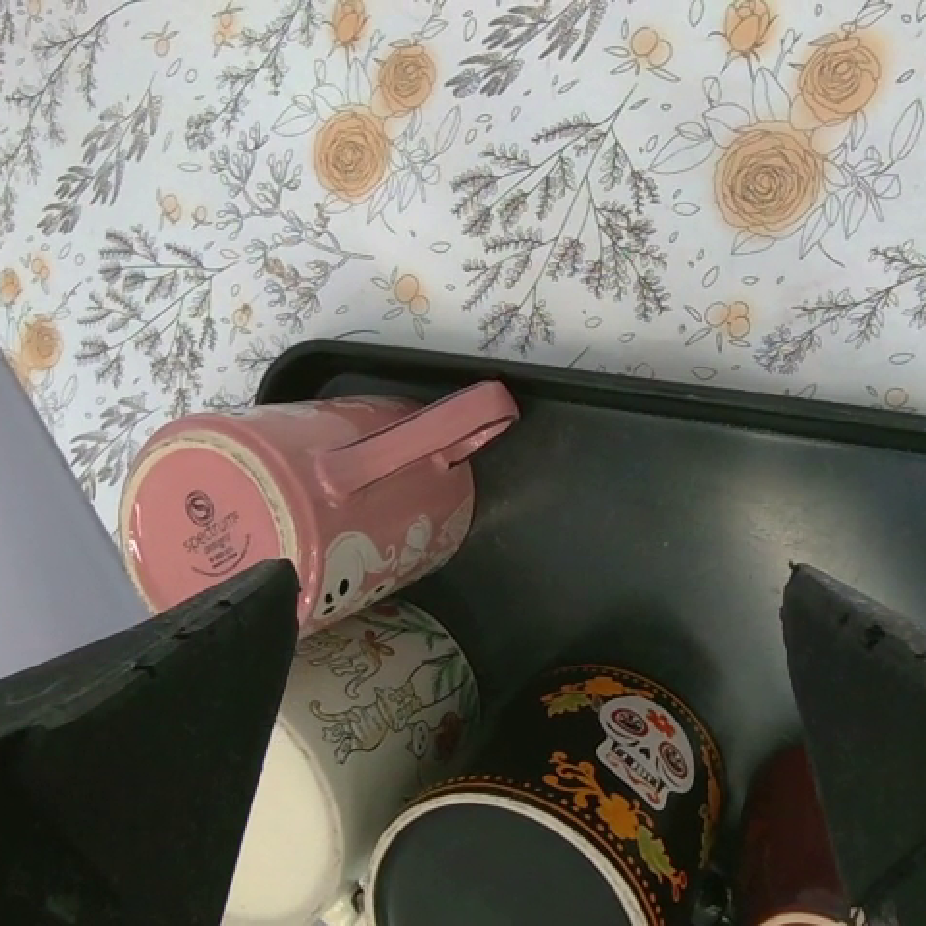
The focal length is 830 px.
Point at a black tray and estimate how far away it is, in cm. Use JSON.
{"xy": [658, 487], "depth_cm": 33.7}
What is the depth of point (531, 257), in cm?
34.2
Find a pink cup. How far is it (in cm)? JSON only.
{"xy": [323, 483], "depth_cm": 27.1}
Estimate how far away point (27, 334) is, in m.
0.456
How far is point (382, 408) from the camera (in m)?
0.339
